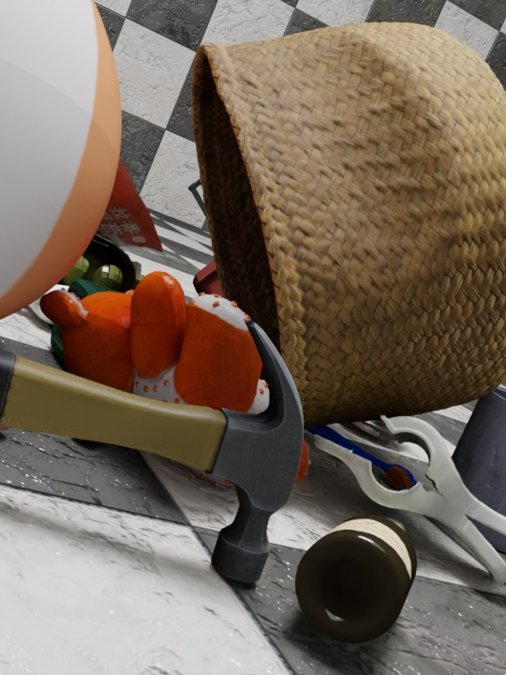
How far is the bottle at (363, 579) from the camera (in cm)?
44.6
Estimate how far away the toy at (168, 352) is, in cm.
54.0
